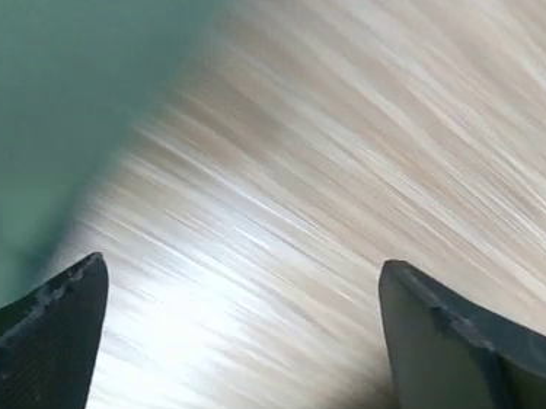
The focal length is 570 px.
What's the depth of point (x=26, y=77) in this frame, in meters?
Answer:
0.16 m
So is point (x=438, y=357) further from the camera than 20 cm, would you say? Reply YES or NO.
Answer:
NO
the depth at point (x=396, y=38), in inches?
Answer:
7 in
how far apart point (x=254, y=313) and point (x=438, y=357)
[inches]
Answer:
4 in
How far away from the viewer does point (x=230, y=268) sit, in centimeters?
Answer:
20 cm
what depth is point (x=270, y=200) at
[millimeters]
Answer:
193 mm
